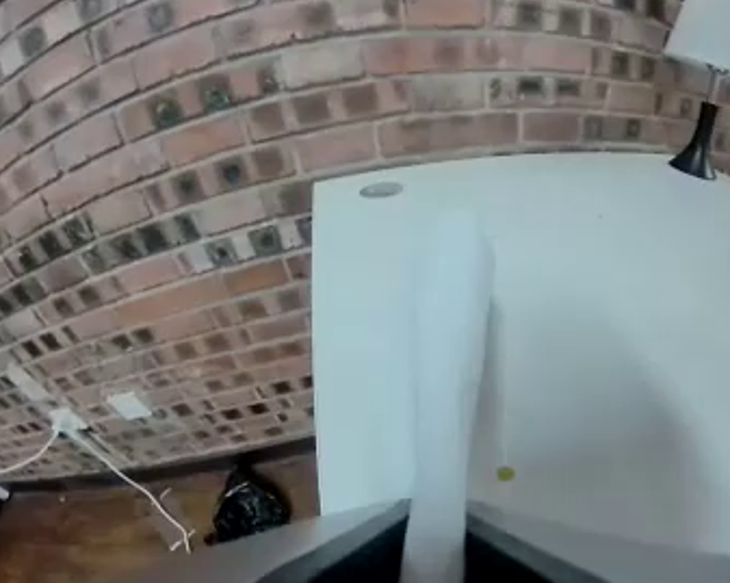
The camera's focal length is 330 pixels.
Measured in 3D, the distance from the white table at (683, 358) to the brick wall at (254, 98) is fifty-five centimetres.
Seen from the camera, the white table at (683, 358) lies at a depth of fifteen centimetres.
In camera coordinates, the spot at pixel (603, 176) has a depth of forty-one centimetres.
